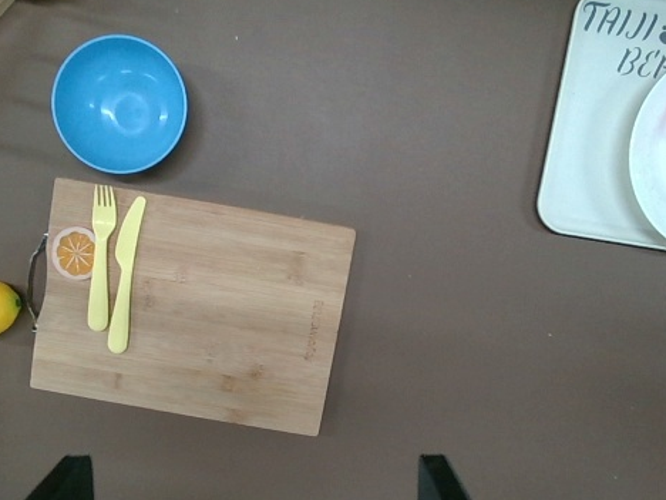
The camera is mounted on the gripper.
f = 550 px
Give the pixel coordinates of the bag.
no bag in view
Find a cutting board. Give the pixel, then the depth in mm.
(217, 309), 598 millimeters
